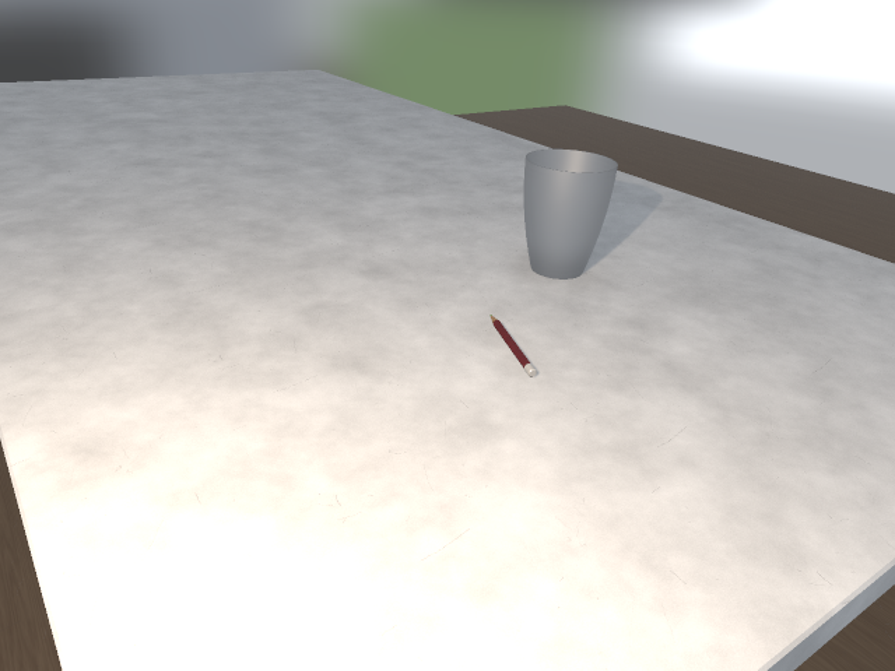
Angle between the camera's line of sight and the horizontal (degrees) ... 28°
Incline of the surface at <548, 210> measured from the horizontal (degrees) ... 84°
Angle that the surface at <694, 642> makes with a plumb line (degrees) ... 90°
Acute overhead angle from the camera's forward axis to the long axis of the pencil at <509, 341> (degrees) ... 17°
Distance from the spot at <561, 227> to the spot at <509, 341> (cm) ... 15.9 cm
